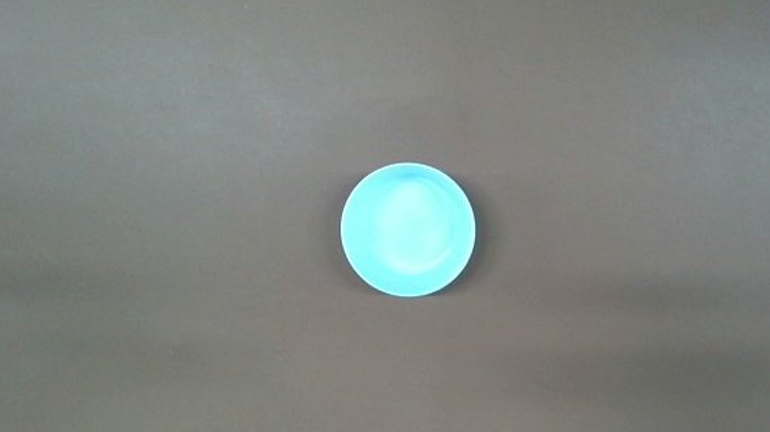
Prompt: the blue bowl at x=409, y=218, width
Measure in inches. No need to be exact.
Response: Best guess: 5 inches.

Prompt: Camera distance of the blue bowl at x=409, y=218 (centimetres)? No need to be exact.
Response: The camera is 51 centimetres from the blue bowl at x=409, y=218.

